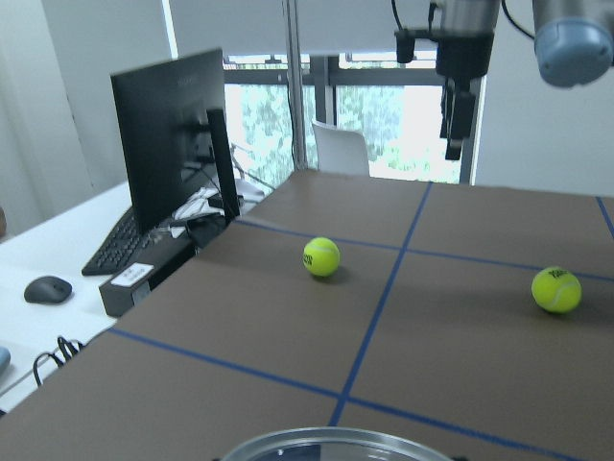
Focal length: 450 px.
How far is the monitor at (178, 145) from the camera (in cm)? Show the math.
Physical span ~ 30.1 cm
Opposite edges: (165, 61), (187, 198)
Span in the image = sqrt((187 - 165)**2 + (198 - 61)**2) = 139 px
Distance from the camera = focal length * physical span / span in the image = 450 * 30.1 / 139 = 97.4 cm
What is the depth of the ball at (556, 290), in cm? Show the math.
Physical span ~ 8.4 cm
Opposite edges: (556, 266), (556, 313)
Span in the image = 313 - 266 = 47 px
Distance from the camera = focal length * physical span / span in the image = 450 * 8.4 / 47 = 80.4 cm
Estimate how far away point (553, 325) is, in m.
0.755
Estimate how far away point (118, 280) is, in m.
0.998
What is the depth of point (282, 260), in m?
1.033
